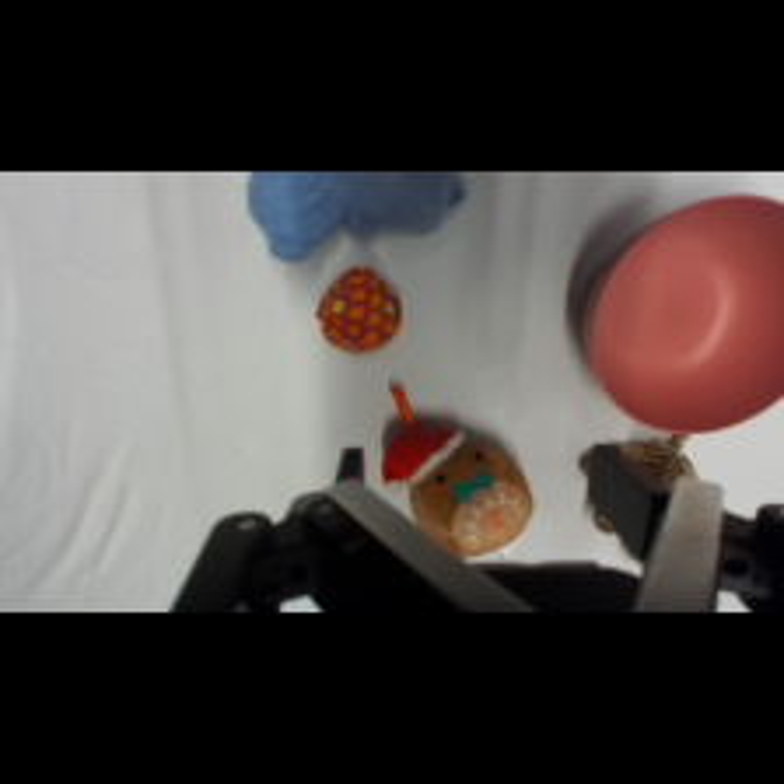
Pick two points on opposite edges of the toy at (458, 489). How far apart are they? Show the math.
Physical span ≈ 13.2 cm
Edges: (390, 447), (523, 531)
Span in pixels = √((523 - 390)² + (531 - 447)²) = 157 px
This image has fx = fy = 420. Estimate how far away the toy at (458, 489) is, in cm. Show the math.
Depth = focal length · physical span / span in pixels = 420 · 13.2 / 157 = 35.3 cm
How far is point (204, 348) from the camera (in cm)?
38.1
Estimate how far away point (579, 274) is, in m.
0.359
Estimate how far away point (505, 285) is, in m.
0.362
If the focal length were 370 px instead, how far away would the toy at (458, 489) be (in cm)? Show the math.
Depth = focal length · physical span / span in pixels = 370 · 13.2 / 157 = 31.1 cm
